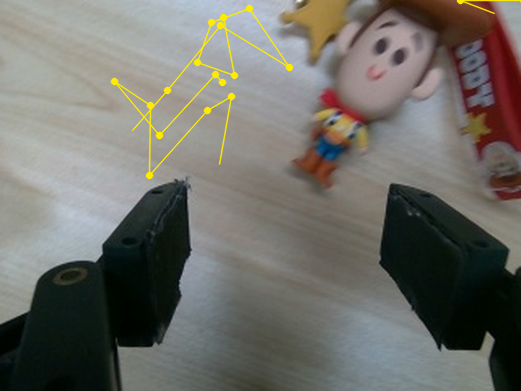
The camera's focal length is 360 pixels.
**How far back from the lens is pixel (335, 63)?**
Approximately 13 cm.

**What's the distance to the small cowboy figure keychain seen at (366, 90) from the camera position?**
Approximately 11 cm.

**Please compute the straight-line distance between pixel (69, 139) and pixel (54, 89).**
Approximately 2 cm.

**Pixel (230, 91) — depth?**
Approximately 13 cm.

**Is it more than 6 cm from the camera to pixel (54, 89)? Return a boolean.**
True

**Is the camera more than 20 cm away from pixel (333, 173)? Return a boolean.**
False

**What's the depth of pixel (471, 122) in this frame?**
Approximately 12 cm.

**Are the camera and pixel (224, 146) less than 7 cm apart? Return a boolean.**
False

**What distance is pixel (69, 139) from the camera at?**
Approximately 13 cm.

